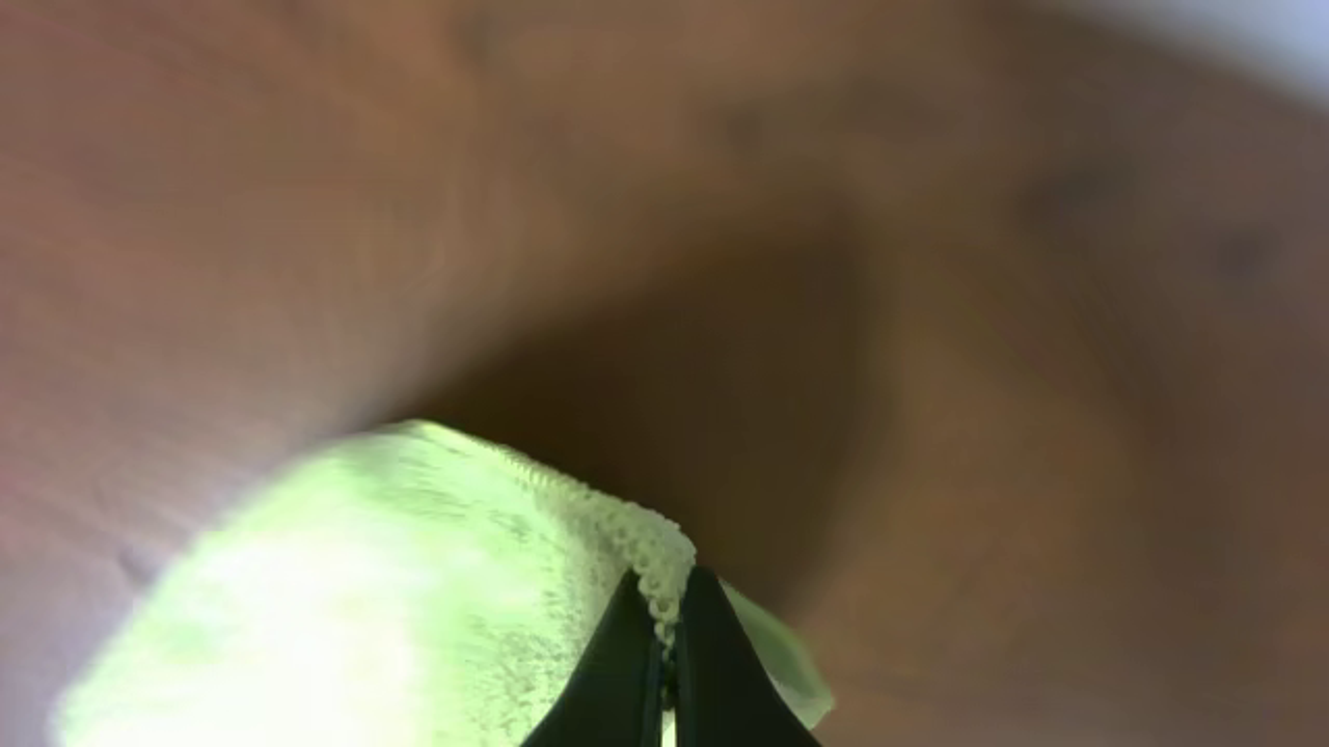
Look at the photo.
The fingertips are one hundred seventy millimetres off the table.
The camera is two hundred sixty-four millimetres above the table.
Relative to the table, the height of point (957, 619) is zero millimetres.
